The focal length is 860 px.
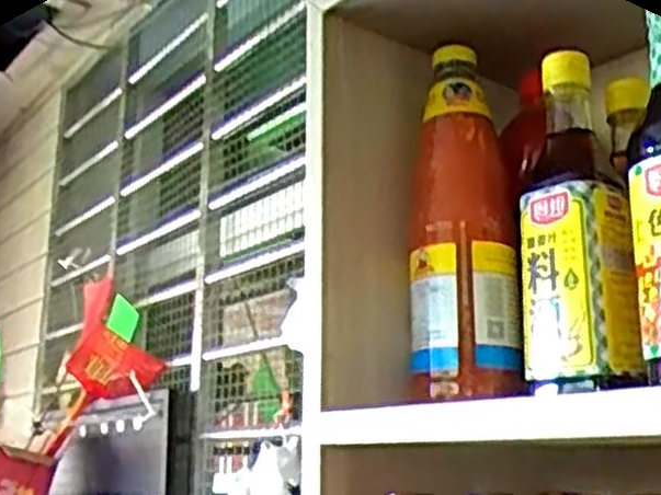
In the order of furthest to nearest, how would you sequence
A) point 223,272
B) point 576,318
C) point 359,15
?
1. point 223,272
2. point 359,15
3. point 576,318

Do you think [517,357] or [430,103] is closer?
[517,357]

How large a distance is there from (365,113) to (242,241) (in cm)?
163.6

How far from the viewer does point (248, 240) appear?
2.299 metres

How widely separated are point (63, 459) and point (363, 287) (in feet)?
4.427

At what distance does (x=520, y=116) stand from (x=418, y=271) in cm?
19.2

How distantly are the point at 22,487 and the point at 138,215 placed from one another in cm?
126.7

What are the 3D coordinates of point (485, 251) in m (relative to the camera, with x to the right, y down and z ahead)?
(0.108, 0.003, 0.602)

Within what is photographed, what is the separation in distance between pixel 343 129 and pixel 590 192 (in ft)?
0.638

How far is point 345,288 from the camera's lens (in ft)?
2.017

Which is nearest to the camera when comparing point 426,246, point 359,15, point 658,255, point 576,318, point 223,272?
point 658,255

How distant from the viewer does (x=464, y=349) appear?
0.574 m

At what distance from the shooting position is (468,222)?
0.624m

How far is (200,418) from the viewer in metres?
1.391

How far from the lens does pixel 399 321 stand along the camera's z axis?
0.651 meters

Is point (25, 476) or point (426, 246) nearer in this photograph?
point (426, 246)

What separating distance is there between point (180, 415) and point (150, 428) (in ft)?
0.264

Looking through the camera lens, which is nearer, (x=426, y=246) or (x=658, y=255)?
(x=658, y=255)

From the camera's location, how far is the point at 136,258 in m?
2.580

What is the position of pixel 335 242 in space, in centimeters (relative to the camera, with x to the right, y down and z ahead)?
(0.4, -0.4, 61.6)

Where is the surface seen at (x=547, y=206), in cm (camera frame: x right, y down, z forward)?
(14.4, -2.7, 56.8)

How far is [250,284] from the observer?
1.509 meters

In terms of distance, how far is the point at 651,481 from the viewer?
60.8cm
